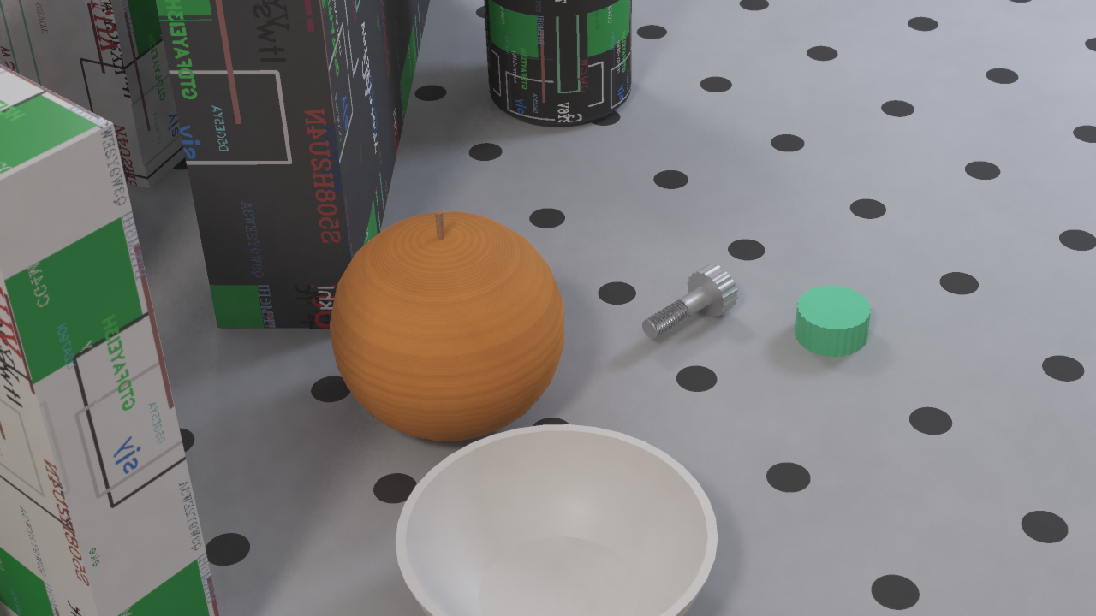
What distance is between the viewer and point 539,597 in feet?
1.70

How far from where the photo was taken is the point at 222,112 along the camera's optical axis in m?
0.58

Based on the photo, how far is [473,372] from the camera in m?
0.54

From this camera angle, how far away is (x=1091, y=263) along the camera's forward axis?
2.150 feet

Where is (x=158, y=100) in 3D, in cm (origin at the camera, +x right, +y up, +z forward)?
(-16.6, 8.9, 70.8)

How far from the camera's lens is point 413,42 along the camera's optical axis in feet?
2.58

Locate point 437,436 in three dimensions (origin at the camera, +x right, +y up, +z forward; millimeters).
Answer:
(-37, -44, 559)

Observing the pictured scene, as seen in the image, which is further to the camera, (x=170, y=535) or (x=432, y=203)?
(x=432, y=203)

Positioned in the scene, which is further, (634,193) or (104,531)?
(634,193)

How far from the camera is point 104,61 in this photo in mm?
683

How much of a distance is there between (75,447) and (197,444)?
166 mm

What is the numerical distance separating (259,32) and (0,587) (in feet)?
0.65

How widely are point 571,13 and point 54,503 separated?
35.9cm

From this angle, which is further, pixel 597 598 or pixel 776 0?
pixel 776 0

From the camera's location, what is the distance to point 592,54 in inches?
28.56

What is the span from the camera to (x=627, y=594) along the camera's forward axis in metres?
0.52

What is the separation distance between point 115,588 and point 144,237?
264mm
